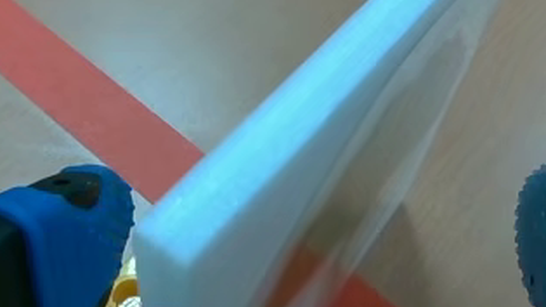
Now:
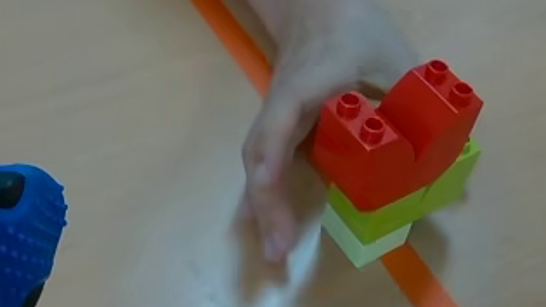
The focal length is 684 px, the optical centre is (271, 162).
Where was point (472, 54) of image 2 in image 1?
out of view
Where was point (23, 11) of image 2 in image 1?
out of view
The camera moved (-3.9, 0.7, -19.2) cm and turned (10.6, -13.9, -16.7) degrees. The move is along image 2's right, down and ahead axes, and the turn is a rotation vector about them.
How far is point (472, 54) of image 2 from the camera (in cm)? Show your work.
Same point in image 1: out of view, so can't triangulate
Estimated depth: about 46.0 cm
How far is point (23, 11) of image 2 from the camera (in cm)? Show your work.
Same point in image 1: out of view, so can't triangulate
Estimated depth: about 45.3 cm
